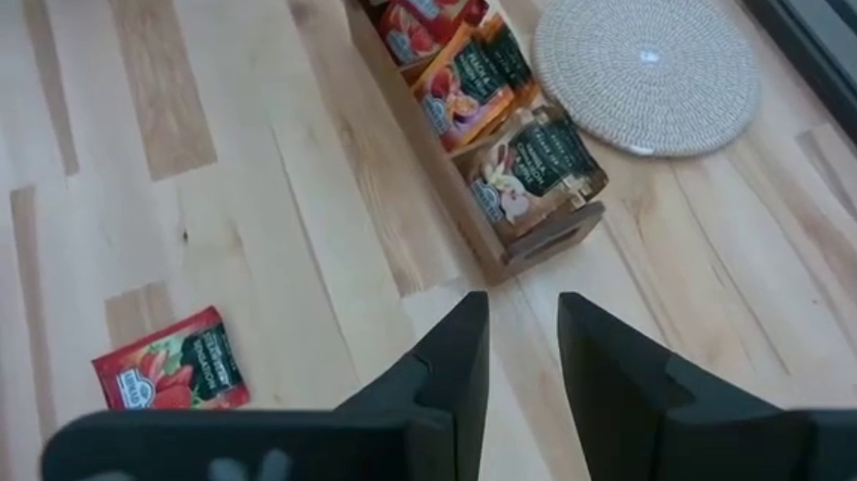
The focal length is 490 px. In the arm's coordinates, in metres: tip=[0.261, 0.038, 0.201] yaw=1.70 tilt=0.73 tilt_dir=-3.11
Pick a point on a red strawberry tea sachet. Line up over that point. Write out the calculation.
Red strawberry tea sachet: pixel (171, 372)
Where the gripper would land: (462, 374)
Error right in the picture ≈ -0.179 m
Error up in the picture ≈ -0.003 m
Picture right, in the arm's axes = (cos(yaw), sin(yaw)) = (cos(1.70), sin(1.70)) = (-0.129, 0.992)
Picture up, in the arm's axes = (-sin(yaw), cos(yaw)) = (-0.992, -0.129)
Move = error right × picture right + error up × picture up = -0.179 × (-0.129, 0.992) + (-0.003) × (-0.992, -0.129) = (0.026, -0.177) m
Target = tip + move = (0.261, 0.038) + (0.026, -0.177) = (0.287, -0.139) m
Distance to move = √(0.026² + (-0.177)²) = 0.179 m
Already lined up (within 0.02 m)? 0.179 ≥ 0.02, so no
